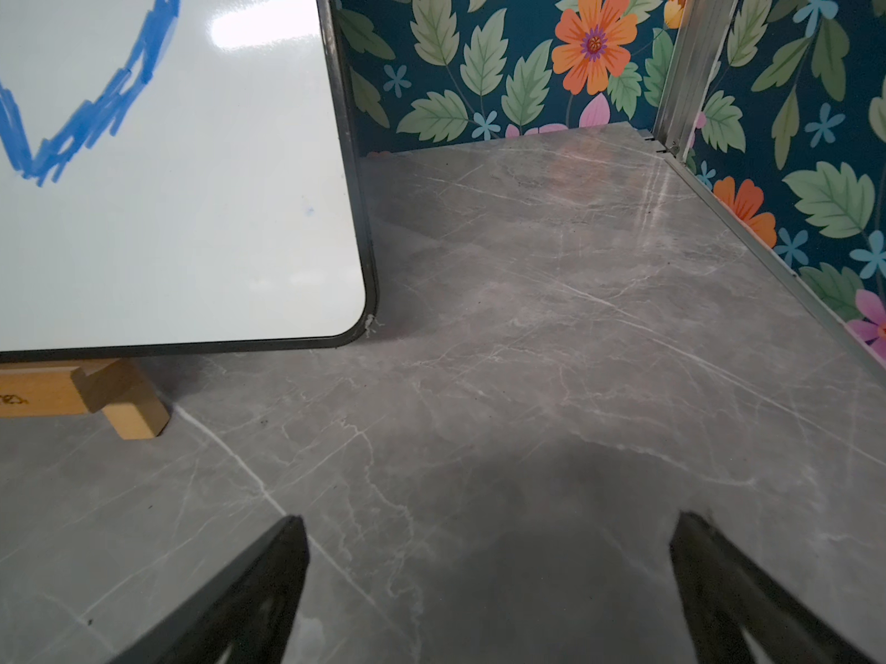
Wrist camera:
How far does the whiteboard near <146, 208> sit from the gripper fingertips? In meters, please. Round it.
roughly 0.18 meters
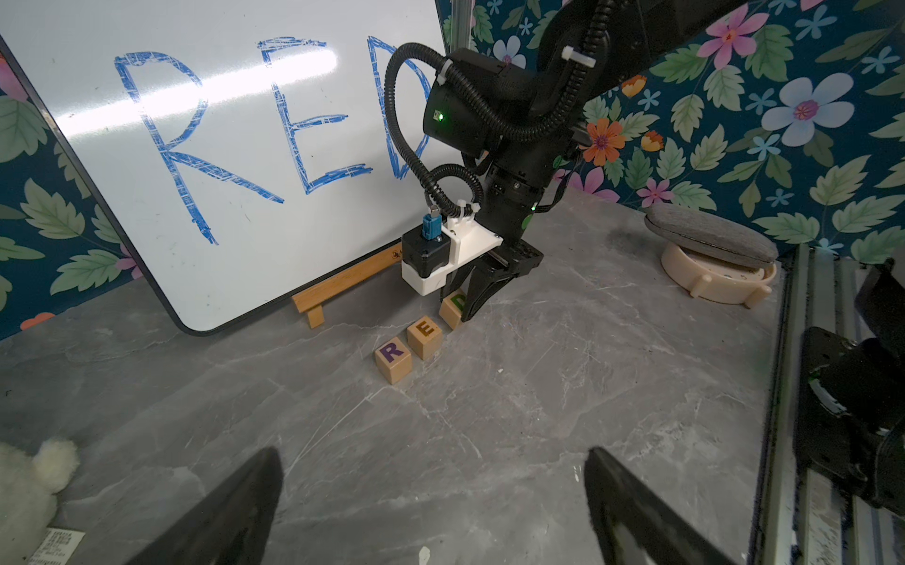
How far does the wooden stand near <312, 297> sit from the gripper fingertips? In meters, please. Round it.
roughly 0.31 meters
